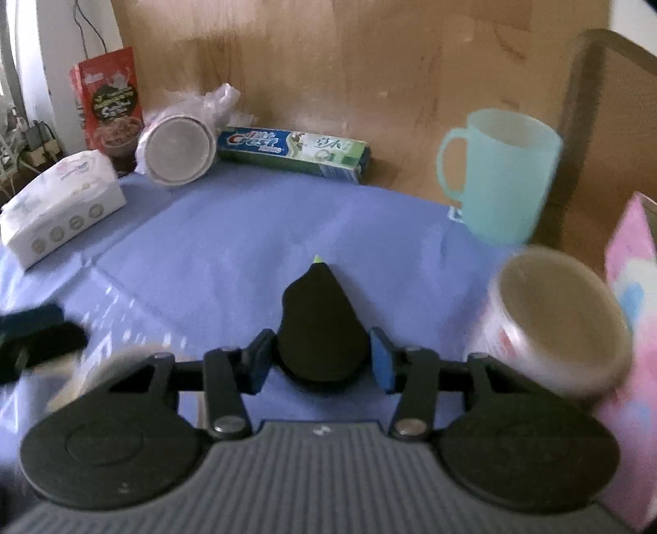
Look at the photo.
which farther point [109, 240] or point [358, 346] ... point [109, 240]
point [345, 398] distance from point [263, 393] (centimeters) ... 3.9
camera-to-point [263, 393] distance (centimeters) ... 13.8
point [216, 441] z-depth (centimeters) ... 5.2
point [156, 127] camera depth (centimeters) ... 27.3
